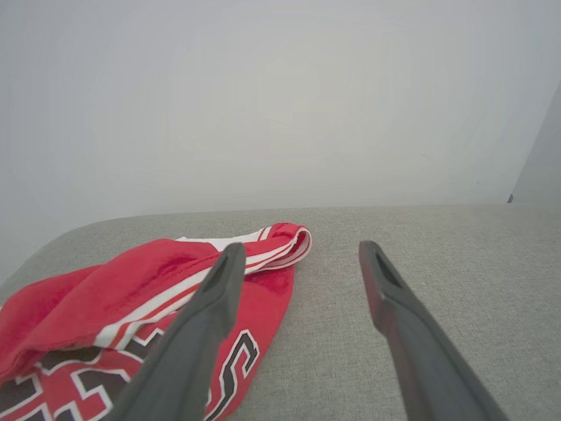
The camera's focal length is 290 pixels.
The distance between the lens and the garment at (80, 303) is 17 cm.
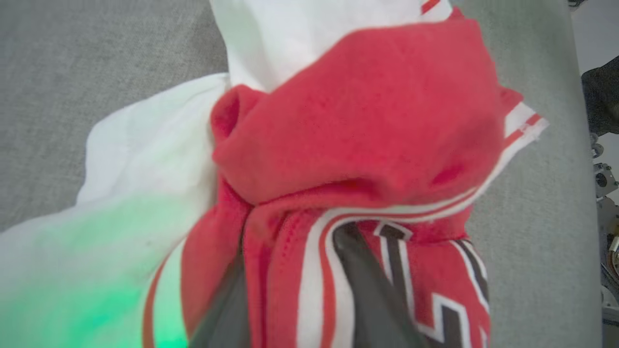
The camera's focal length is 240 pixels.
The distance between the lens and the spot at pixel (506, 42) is 14 cm.
